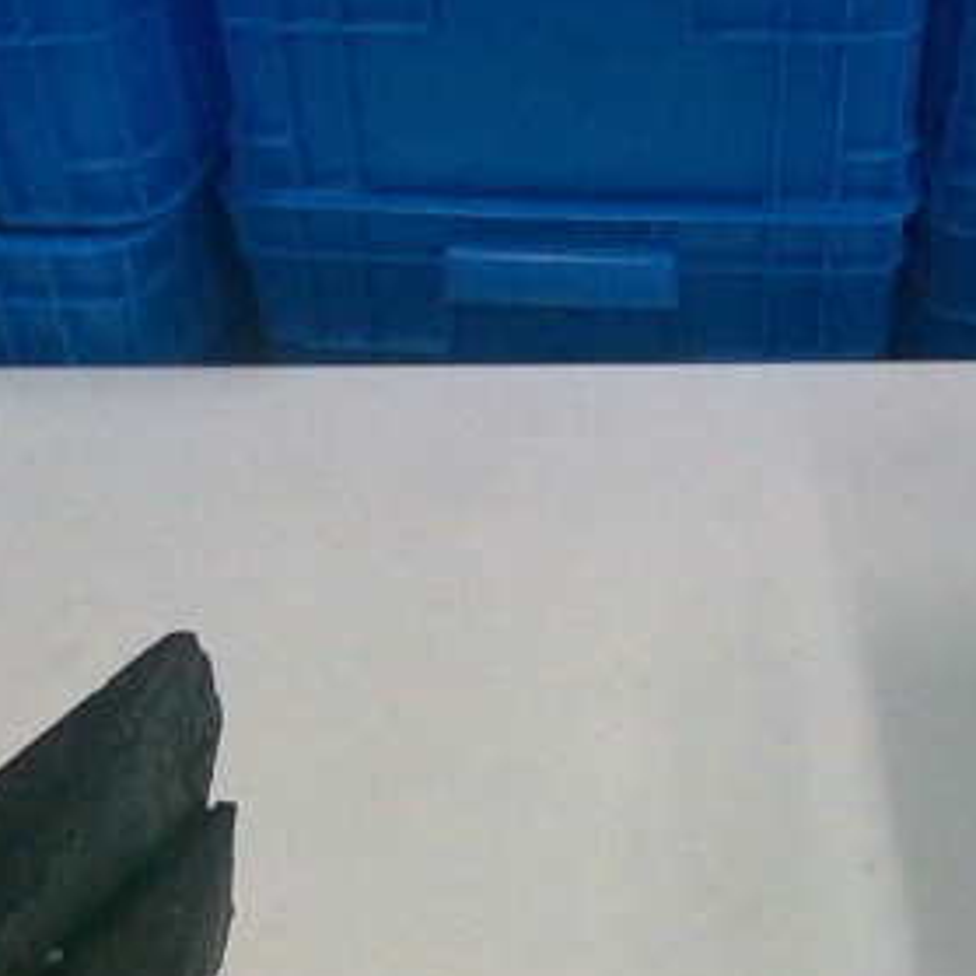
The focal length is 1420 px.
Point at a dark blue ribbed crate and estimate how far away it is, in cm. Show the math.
Pixel: (358, 278)
Endpoints: (251, 274), (891, 287)
Size in pixels = sqrt((891 - 251)**2 + (287 - 274)**2) = 640 px
Physical size ~ 29.6 cm
Distance from the camera = focal length * physical size / size in pixels = 1420 * 29.6 / 640 = 65.7 cm
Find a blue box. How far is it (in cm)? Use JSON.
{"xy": [655, 15], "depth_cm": 58.3}
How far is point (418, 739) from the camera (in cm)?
42.6
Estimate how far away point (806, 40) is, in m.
0.589
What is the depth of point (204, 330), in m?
0.658
